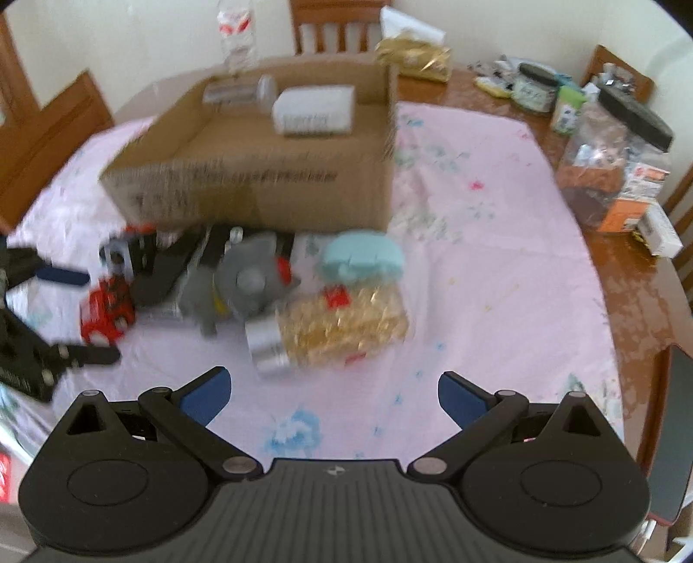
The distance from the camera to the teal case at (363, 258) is 21.8 cm.
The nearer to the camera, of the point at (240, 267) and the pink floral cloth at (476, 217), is the point at (240, 267).
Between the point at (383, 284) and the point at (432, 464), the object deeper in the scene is the point at (383, 284).
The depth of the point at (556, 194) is 28.1 cm.
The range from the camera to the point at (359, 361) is 20.2 cm.
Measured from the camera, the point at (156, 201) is 23.5 cm away.
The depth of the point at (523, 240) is 24.8 cm.
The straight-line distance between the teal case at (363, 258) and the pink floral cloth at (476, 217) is 12.5 cm.
